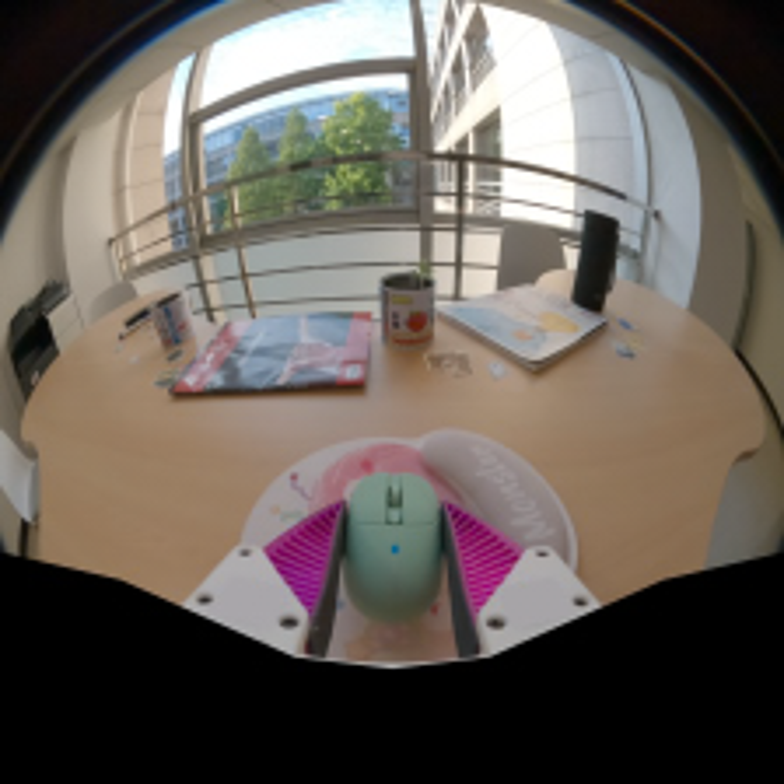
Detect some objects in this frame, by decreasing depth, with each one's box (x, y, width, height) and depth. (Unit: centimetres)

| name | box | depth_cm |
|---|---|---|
| gray chair | [497, 224, 70, 66] | 112.4 |
| black cylindrical speaker | [570, 210, 50, 102] | 43.8 |
| tin can | [150, 294, 42, 56] | 43.7 |
| white book | [438, 284, 168, 87] | 43.6 |
| red and gray magazine | [168, 312, 203, 84] | 40.6 |
| tin can | [378, 273, 56, 73] | 36.9 |

